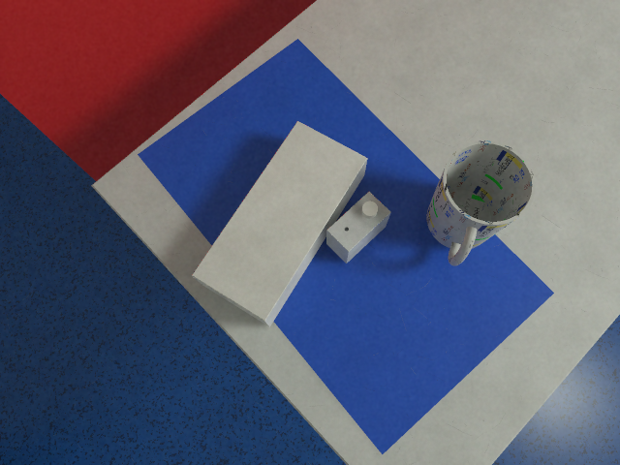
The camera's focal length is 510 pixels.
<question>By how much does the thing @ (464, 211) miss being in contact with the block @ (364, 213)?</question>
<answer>roughly 4.6 centimeters</answer>
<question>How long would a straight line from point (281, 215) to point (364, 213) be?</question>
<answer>roughly 8.9 centimeters</answer>
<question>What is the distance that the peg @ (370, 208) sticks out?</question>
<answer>roughly 0.9 centimeters</answer>
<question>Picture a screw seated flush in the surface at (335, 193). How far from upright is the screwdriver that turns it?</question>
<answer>roughly 0 degrees</answer>
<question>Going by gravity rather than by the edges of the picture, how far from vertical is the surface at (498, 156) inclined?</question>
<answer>roughly 3 degrees</answer>
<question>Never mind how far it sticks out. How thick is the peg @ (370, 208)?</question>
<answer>roughly 1.7 centimeters</answer>
